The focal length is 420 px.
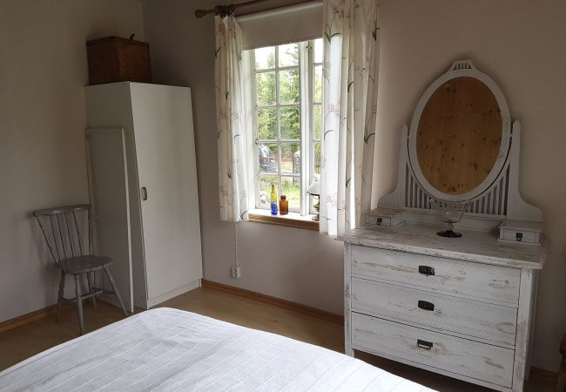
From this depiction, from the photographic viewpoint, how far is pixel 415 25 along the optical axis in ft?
8.06

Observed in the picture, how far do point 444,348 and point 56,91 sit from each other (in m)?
3.12

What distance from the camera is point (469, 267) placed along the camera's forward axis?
194 cm

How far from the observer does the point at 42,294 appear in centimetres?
319

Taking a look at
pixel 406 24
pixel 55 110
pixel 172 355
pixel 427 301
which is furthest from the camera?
pixel 55 110

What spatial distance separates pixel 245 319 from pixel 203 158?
1.36 m

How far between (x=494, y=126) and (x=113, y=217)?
8.89 feet

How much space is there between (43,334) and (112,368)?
2.07 m

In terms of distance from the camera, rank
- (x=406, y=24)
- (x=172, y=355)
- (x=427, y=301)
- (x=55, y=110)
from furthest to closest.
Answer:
(x=55, y=110), (x=406, y=24), (x=427, y=301), (x=172, y=355)

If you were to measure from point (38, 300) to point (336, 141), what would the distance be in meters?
2.50

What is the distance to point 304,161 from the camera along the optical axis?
312cm

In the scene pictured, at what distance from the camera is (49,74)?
3.12m

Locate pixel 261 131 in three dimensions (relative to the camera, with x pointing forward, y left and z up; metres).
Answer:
(3.35, 0.17, 0.51)

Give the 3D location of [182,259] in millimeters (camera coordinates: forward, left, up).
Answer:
(3529, 839, -527)

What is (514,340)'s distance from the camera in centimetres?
188

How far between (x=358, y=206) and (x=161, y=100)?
1720 millimetres

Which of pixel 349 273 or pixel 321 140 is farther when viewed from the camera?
pixel 321 140

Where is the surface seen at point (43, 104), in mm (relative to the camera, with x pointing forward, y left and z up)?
(3105, 1762, 668)

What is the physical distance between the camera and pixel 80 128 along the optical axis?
3.33 metres

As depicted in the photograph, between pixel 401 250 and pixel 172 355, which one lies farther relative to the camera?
pixel 401 250

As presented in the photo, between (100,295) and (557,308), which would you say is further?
(100,295)

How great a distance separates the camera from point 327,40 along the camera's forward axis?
2.64 meters

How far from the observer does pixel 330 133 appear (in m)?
2.72
